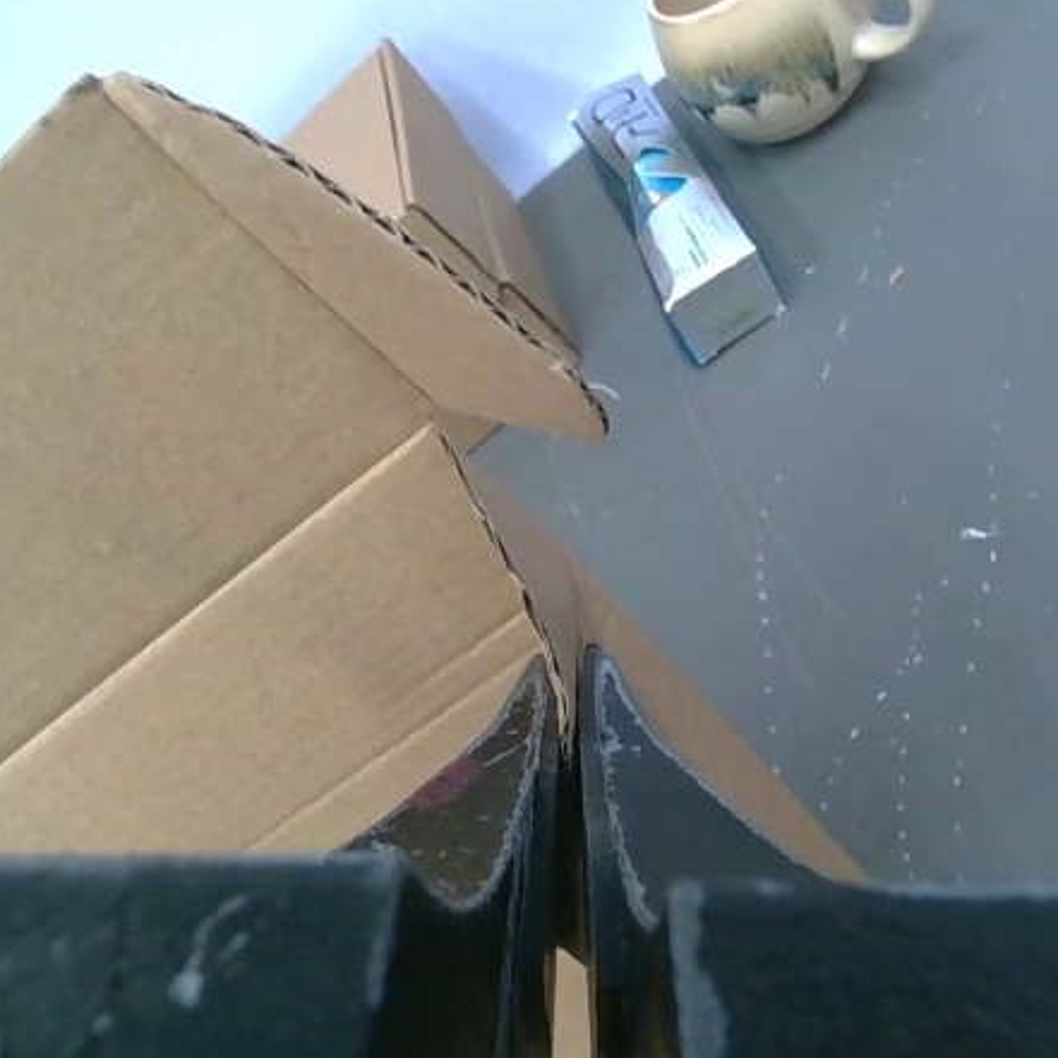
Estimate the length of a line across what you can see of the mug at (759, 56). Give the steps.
Actual size ≈ 10.7 cm
Opposite edges: (660, 56), (893, 56)
Size in pixels = 893 − 660 = 233 px
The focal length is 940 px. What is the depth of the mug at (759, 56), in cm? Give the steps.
Distance = focal length × actual size / size in pixels = 940 × 10.7 / 233 = 43.2 cm
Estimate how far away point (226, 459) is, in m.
0.169
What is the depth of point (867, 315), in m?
0.399
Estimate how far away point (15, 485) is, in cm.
16.7
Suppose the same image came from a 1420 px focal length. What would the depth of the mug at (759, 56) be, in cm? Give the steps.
Distance = focal length × actual size / size in pixels = 1420 × 10.7 / 233 = 65.2 cm
